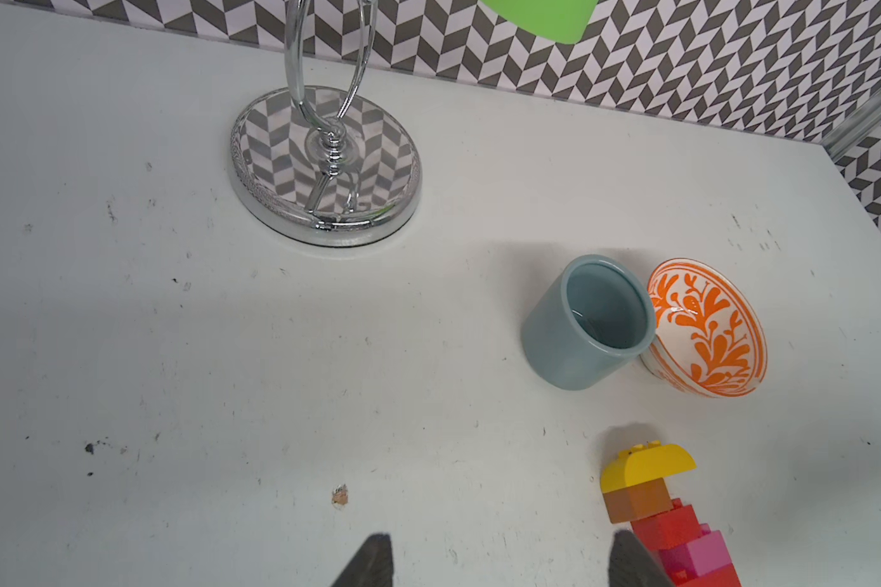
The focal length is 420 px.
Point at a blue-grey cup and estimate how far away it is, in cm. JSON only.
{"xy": [571, 324], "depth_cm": 28.0}
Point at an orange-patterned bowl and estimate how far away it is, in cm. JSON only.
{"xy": [706, 353], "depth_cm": 38.2}
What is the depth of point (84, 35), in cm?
34.0
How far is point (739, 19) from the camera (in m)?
0.507
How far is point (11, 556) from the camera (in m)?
0.200
